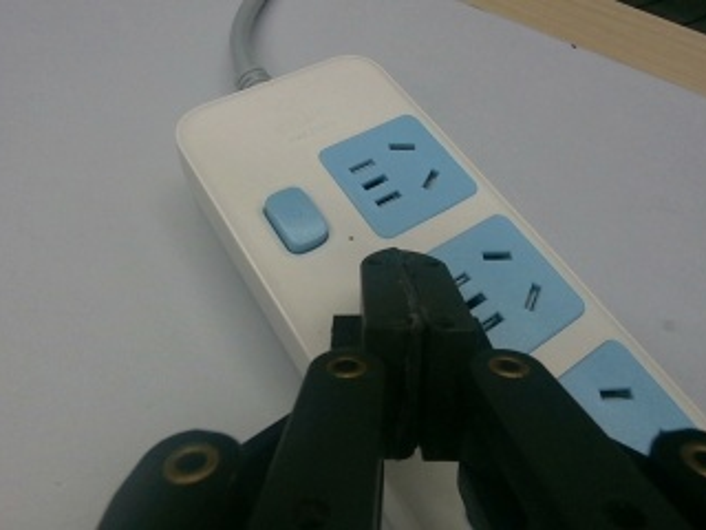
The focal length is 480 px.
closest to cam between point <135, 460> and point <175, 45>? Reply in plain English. Of point <135, 460> and point <175, 45>, the lower depth value goes to point <135, 460>.
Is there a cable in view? Yes, a grey one.
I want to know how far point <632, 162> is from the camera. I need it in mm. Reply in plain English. The camera sees point <632, 162> at a depth of 188mm.
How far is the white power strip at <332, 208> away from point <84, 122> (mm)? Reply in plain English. Straight-line distance, the white power strip at <332, 208> to point <84, 122>: 109mm.
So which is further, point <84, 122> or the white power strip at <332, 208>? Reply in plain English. Between the white power strip at <332, 208> and point <84, 122>, the one that lies farther from the camera is point <84, 122>.
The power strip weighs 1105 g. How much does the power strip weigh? 1105 g
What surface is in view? It is a plain, pale grey surface.
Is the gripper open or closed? The gripper is closed.
